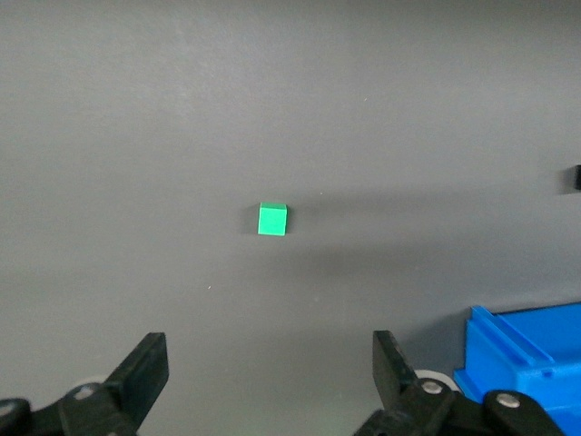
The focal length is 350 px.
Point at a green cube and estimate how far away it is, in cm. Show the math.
Position in the image: (273, 213)
Edges: (271, 234), (274, 203)
Apparent size = √((274 − 271)² + (234 − 203)²) = 31 px
Actual size ≈ 4.1 cm
Depth = focal length × actual size / apparent size = 350 × 4.1 / 31 = 46.3 cm
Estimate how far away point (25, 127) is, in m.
0.44
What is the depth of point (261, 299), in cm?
52.2
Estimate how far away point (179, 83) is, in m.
0.44
